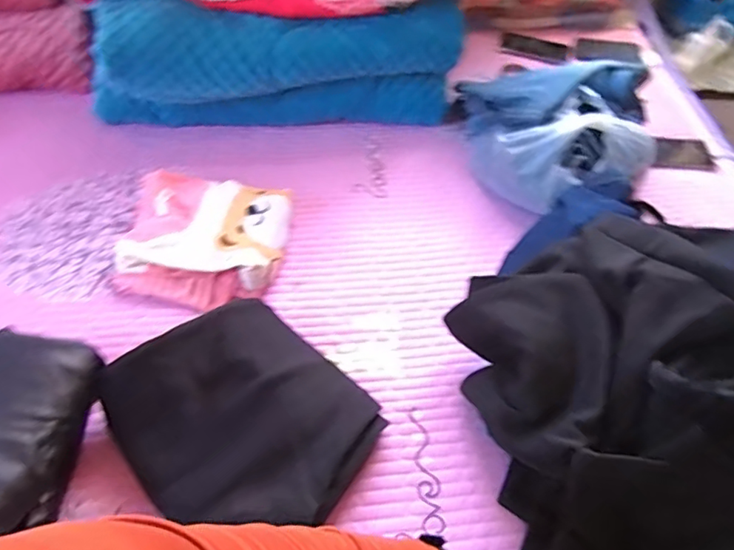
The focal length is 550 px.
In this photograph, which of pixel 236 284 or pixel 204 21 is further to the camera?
pixel 204 21

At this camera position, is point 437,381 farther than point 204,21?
No

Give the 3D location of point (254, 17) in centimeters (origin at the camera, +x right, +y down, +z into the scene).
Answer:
(-18.6, -42.8, 91.3)

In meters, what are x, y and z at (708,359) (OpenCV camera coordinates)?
(0.338, 0.084, 0.544)

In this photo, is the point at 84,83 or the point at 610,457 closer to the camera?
the point at 610,457

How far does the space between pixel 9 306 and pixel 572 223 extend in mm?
771

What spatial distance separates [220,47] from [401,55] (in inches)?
11.85

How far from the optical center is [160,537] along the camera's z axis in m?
0.236

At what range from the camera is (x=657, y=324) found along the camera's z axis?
556 mm

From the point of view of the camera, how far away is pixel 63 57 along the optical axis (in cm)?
102.1

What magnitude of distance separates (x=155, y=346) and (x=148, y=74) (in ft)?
1.626

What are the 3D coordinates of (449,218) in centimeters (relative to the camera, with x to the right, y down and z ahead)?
(13.7, -9.4, 91.3)

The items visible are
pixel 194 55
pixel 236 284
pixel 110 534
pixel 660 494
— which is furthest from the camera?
pixel 194 55

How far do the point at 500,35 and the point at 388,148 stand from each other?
0.491 m

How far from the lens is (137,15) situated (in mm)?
876

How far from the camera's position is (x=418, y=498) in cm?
61.6

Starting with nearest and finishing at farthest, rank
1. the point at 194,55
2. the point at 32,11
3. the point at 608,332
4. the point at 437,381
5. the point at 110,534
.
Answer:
1. the point at 110,534
2. the point at 608,332
3. the point at 437,381
4. the point at 194,55
5. the point at 32,11

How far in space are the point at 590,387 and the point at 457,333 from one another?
17.0 centimetres

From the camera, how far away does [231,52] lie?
894 millimetres

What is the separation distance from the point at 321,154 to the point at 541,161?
390mm

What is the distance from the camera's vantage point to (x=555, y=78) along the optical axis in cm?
86.7

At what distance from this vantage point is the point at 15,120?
3.441ft

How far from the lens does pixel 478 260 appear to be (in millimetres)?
847
